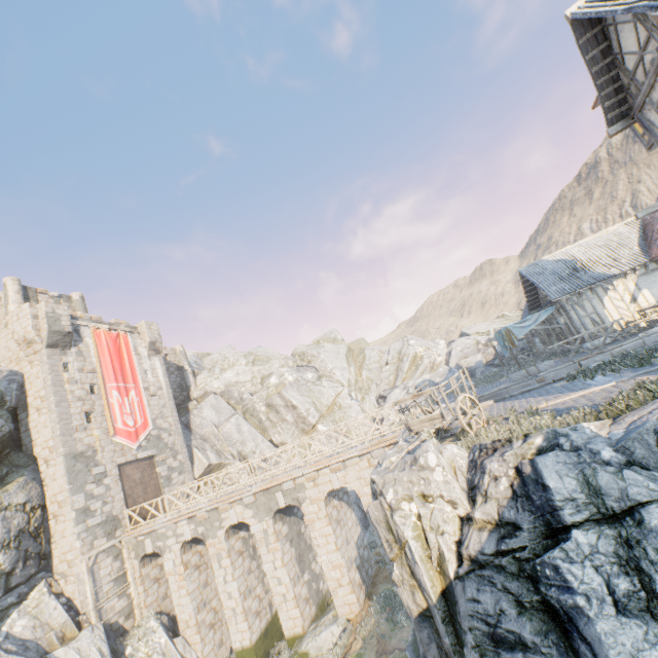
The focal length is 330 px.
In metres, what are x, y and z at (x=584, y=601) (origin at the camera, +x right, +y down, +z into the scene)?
(3.03, 3.24, 3.90)

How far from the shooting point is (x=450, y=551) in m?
5.82

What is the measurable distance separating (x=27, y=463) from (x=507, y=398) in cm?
2498

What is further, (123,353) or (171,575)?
(123,353)

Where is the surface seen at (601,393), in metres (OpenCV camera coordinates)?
(7.00, 1.65, 8.44)

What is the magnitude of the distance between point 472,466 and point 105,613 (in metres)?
21.2

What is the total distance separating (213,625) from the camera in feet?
59.4

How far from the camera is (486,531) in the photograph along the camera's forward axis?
211 inches

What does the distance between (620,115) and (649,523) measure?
1251cm

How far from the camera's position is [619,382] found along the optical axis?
28.8 feet

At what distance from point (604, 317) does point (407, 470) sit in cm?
1922

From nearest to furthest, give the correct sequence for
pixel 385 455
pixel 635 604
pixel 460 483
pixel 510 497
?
pixel 635 604 → pixel 510 497 → pixel 460 483 → pixel 385 455

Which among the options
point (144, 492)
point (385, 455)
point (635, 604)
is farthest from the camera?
point (144, 492)

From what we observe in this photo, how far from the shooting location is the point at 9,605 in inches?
595

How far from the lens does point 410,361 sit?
3591 centimetres

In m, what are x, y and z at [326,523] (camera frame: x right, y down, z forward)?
(-0.12, 9.44, 15.95)

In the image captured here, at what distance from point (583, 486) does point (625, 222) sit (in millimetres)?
24573

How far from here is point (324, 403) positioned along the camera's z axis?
35156mm

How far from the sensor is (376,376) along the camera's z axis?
38.7m

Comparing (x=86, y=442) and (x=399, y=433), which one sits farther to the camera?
(x=86, y=442)

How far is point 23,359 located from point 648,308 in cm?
3592

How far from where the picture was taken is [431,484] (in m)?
6.55

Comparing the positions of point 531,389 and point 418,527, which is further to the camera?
point 531,389
